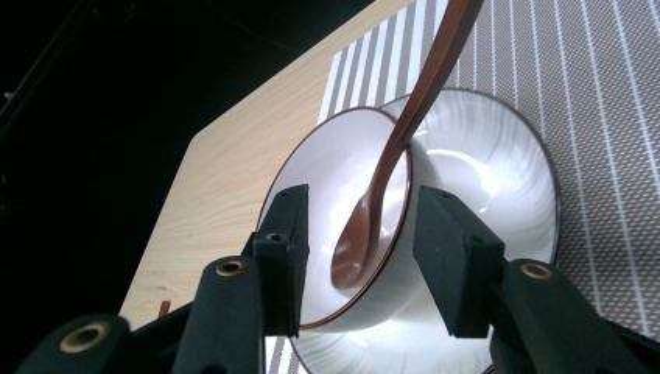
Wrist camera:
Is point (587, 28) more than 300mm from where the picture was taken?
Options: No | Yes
No
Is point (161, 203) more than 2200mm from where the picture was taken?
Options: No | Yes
No
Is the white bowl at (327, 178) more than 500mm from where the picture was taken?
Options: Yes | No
No
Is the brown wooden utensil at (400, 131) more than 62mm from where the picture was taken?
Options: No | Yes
Yes
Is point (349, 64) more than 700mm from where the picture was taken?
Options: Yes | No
No
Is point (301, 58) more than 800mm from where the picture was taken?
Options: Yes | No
No
